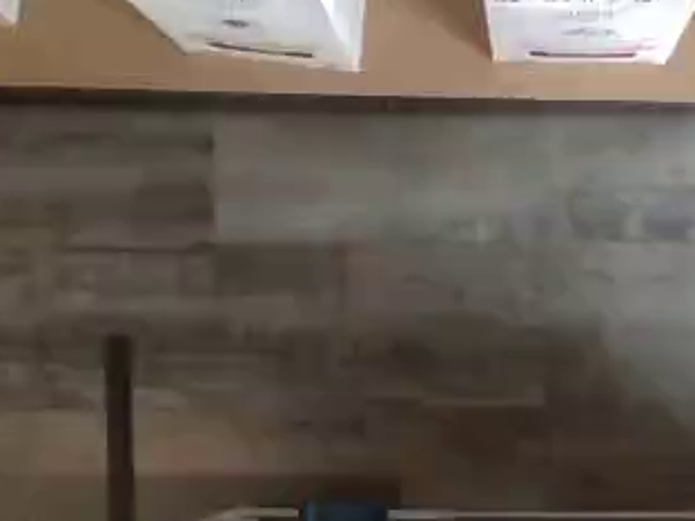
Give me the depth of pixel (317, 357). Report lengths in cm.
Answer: 101 cm
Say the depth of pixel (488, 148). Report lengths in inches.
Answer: 39 in
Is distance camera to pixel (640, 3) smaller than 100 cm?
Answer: yes
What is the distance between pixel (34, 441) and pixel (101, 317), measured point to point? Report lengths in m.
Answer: 0.11 m
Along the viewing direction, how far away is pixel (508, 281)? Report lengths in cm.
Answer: 99 cm
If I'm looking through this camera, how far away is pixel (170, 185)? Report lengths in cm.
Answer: 103 cm
